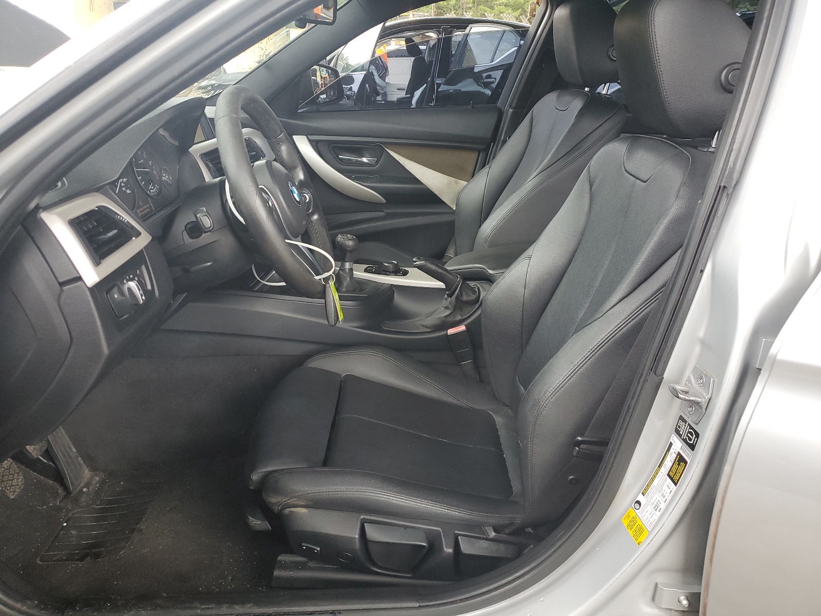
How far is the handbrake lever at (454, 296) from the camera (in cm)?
139.9
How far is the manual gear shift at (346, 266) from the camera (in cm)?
142.8
